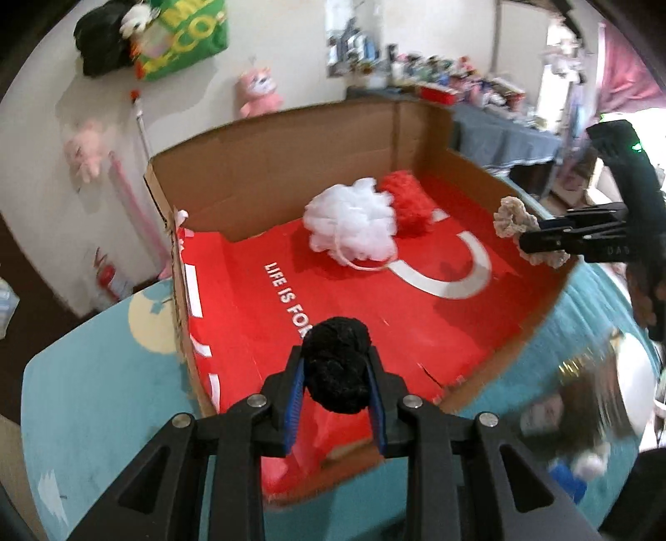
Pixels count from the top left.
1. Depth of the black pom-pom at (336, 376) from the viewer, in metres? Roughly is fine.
0.10 metres
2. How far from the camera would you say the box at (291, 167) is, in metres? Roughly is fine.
0.25 metres
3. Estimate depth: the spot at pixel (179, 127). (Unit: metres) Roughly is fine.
0.73 metres
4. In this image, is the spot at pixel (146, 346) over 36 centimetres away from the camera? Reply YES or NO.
NO
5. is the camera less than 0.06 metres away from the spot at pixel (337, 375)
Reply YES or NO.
NO
